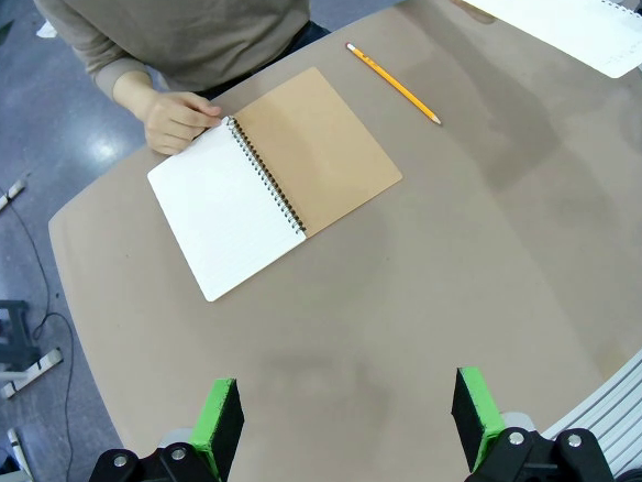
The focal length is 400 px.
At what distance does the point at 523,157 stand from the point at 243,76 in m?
0.523

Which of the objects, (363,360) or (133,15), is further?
(133,15)

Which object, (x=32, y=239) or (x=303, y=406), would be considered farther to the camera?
(x=32, y=239)

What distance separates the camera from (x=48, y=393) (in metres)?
1.414

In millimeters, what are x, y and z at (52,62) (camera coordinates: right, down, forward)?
(-1627, -1109, 1864)

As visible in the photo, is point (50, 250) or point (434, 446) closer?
point (434, 446)

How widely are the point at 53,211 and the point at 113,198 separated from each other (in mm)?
1447

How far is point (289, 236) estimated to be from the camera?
466mm

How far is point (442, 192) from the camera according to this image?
45.5 centimetres

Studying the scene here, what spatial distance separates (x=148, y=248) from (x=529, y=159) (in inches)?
19.94

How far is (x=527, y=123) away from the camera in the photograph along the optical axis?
1.503 ft

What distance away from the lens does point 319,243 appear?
463 mm

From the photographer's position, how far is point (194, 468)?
0.284 ft

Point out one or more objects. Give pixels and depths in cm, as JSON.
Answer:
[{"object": "pencil", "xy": [394, 83], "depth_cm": 48.8}, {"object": "notebook", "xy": [273, 176], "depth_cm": 49.0}]

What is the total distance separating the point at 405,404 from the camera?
0.407 m

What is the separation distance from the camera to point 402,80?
0.497 meters

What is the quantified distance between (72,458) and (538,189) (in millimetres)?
1936

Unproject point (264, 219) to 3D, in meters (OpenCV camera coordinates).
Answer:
(-0.068, -0.026, 0.476)
